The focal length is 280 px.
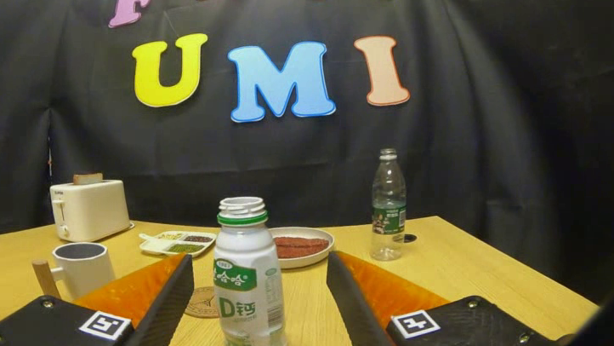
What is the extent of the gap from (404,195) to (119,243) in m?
0.702

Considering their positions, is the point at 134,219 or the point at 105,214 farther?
the point at 134,219

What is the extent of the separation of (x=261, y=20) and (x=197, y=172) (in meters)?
0.736

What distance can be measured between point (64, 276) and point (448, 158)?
43.77 inches

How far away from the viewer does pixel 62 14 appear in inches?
34.00

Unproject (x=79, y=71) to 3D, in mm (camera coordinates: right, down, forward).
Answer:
(-1102, -554, 939)

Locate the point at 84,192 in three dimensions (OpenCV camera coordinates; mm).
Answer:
(-576, 76, 563)

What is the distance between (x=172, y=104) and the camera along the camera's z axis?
962 millimetres

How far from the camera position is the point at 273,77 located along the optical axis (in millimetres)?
953

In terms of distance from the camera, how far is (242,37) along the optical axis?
0.951 metres

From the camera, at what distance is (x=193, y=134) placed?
96.4 cm

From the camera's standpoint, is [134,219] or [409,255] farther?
[134,219]

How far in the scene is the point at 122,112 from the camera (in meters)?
0.962

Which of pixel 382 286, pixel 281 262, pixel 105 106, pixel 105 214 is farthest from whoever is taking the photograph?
pixel 105 106

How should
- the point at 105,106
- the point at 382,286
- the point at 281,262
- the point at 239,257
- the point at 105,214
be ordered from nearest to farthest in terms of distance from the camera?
the point at 382,286
the point at 239,257
the point at 281,262
the point at 105,214
the point at 105,106

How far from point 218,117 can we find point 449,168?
0.881 metres

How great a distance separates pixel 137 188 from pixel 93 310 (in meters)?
1.098

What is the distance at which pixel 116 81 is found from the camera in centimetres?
95.8

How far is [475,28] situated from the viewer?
30.37 inches

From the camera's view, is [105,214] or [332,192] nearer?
[105,214]

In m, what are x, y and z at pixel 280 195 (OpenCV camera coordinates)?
(-0.093, 0.092, 0.978)

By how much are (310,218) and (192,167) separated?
1.583 feet

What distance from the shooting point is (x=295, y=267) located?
49.0 centimetres
